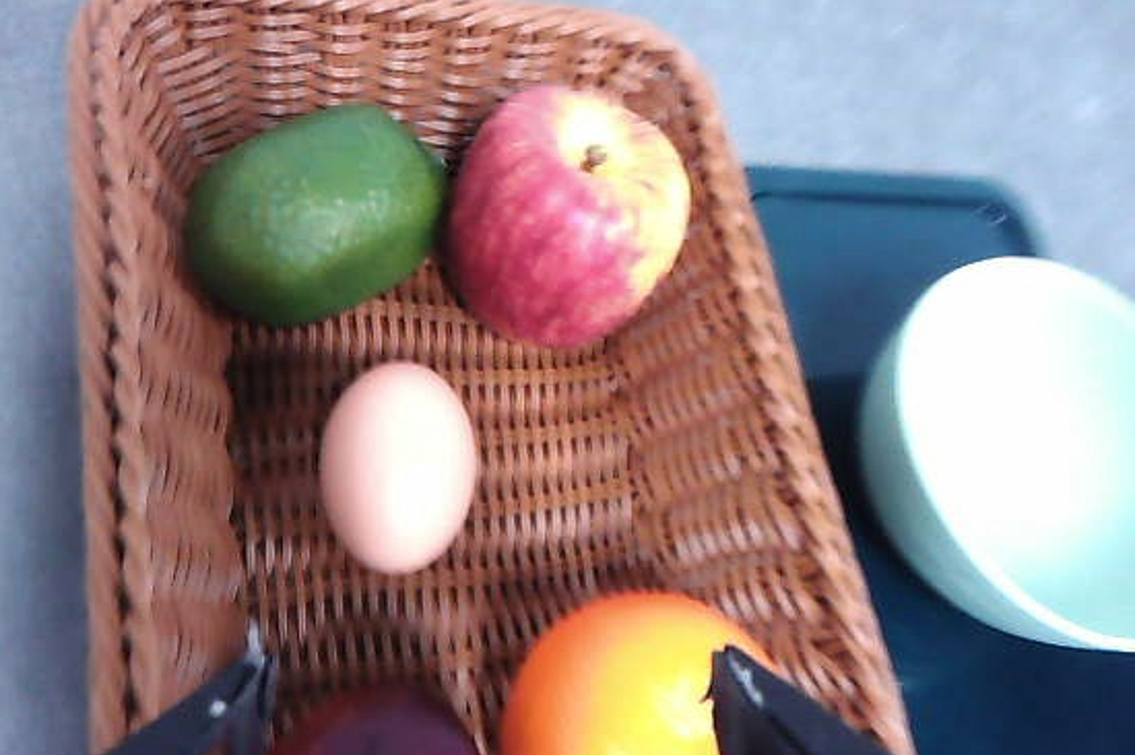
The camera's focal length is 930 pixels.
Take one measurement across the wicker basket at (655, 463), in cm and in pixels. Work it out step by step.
Actual size ~ 19.9 cm
Edges: (81, 372), (793, 351)
Size in the image = sqrt((793 - 81)**2 + (372 - 351)**2) = 712 px
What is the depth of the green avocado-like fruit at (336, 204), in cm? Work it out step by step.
Actual size ~ 7.7 cm
Edges: (195, 275), (433, 156)
Size in the image = sqrt((433 - 195)**2 + (275 - 156)**2) = 266 px
Depth = focal length * actual size / size in the image = 930 * 7.7 / 266 = 26.9 cm
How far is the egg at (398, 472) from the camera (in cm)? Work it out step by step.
Actual size ~ 5.9 cm
Edges: (398, 362), (398, 572)
Size in the image = 572 - 362 = 210 px
Depth = focal length * actual size / size in the image = 930 * 5.9 / 210 = 26.1 cm
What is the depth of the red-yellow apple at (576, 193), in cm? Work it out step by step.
Actual size ~ 7.6 cm
Edges: (506, 334), (621, 105)
Size in the image = sqrt((621 - 506)**2 + (334 - 105)**2) = 256 px
Depth = focal length * actual size / size in the image = 930 * 7.6 / 256 = 27.6 cm
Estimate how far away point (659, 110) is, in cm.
31.8
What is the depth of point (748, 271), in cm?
29.2
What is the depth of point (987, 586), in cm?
29.0
